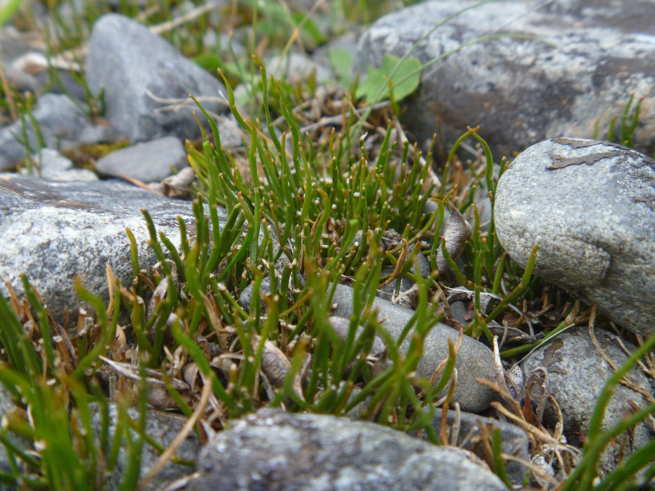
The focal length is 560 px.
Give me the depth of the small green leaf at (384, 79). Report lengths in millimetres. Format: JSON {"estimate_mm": 213}
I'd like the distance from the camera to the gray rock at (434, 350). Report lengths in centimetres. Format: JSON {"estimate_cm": 13.3}
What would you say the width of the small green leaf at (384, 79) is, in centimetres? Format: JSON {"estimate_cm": 1.8}
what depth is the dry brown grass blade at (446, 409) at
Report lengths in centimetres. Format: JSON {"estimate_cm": 12.1}
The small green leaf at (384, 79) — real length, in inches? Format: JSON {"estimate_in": 1.1}
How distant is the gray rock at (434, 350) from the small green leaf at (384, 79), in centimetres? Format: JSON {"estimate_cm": 11.9}
